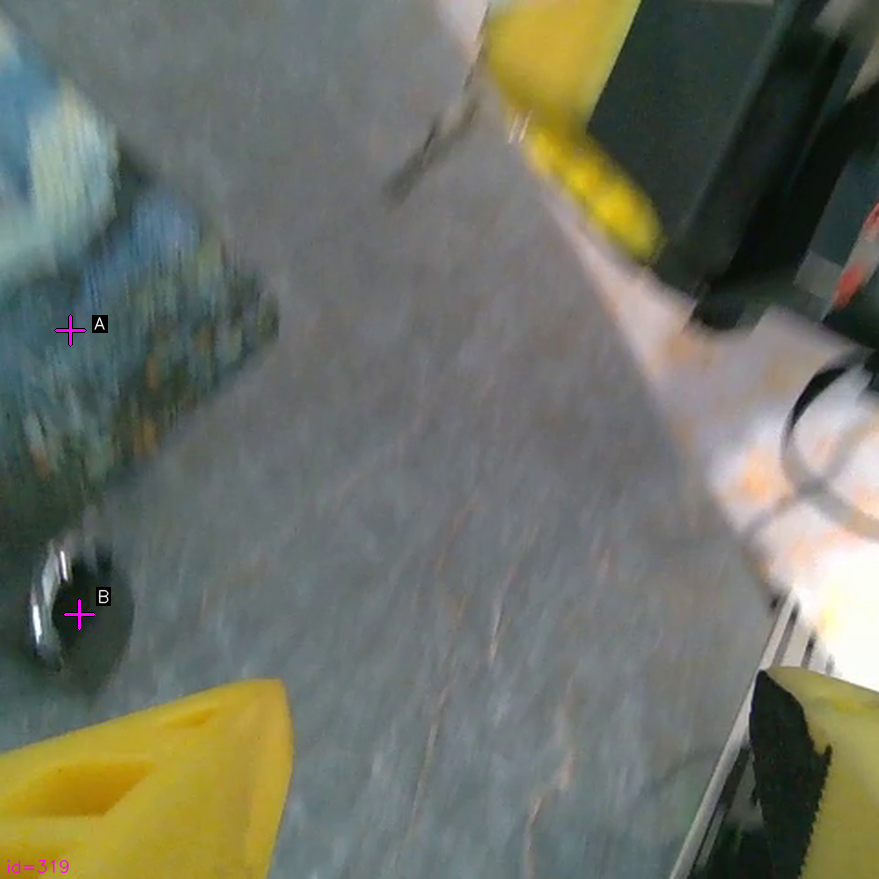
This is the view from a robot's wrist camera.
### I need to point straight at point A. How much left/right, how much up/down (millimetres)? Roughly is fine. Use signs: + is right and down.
[-101, -26]

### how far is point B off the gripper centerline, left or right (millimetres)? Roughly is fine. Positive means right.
-127

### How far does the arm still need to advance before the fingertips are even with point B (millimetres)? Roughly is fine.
90

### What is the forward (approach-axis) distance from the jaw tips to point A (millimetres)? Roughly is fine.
81

